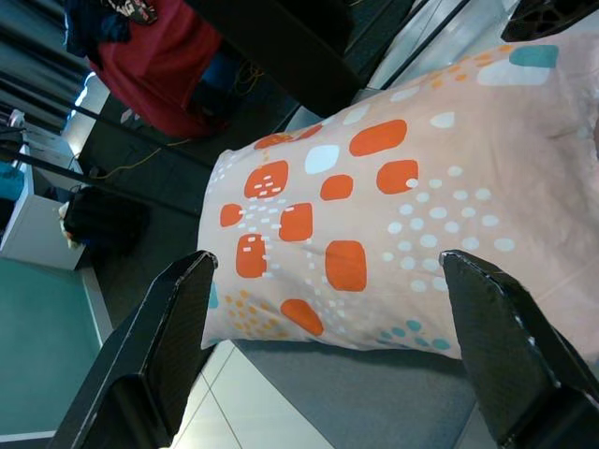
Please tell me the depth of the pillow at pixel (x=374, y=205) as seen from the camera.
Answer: Approximately 46.9 centimeters
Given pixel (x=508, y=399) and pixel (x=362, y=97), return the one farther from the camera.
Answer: Pixel (x=362, y=97)
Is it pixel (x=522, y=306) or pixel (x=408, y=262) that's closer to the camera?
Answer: Pixel (x=522, y=306)
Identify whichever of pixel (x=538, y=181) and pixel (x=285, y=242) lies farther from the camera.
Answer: Pixel (x=285, y=242)
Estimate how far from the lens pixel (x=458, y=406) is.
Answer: Approximately 51.1 centimeters
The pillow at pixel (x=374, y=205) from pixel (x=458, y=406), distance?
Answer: Approximately 29.4 centimeters
